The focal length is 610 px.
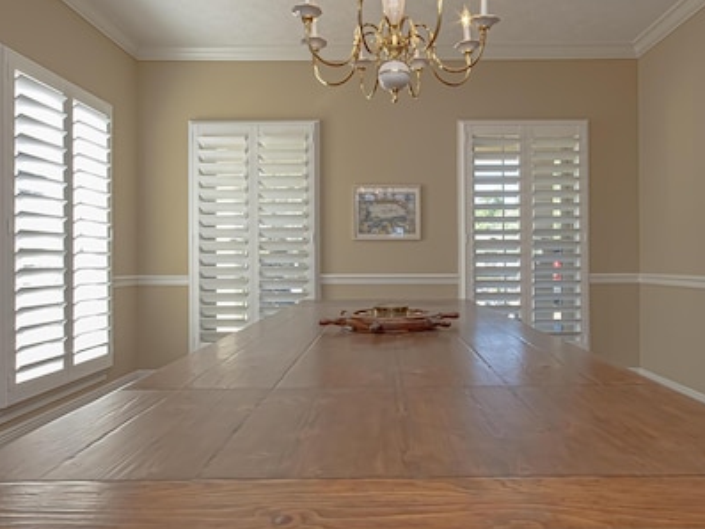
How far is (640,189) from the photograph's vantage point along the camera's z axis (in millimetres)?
4754

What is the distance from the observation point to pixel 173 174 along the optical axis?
195 inches

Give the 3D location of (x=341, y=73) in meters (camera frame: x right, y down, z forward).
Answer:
(-0.08, -1.53, 4.86)

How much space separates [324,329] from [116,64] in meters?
3.46

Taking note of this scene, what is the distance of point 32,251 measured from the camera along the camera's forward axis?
337 cm

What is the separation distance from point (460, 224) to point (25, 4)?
320 cm

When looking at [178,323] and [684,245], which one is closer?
[684,245]

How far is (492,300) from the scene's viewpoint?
4.79m

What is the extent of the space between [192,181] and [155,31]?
1.13 m

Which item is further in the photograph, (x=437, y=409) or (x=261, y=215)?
(x=261, y=215)

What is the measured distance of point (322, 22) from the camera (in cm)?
431

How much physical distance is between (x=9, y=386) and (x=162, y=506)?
9.98 feet

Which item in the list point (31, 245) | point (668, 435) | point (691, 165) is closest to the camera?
point (668, 435)

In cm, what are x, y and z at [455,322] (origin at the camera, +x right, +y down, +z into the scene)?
(38, 21, 222)

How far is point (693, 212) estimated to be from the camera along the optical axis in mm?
3985

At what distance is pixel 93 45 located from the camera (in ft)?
13.8

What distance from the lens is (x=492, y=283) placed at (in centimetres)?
478

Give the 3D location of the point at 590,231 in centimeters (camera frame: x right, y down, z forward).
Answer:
(190, -26, 477)

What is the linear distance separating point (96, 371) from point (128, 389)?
330 cm

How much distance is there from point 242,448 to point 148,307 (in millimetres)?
4443

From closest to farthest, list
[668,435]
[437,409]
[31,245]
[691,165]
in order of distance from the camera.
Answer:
[668,435], [437,409], [31,245], [691,165]

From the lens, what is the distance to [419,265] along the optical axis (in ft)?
16.0

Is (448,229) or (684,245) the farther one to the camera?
(448,229)
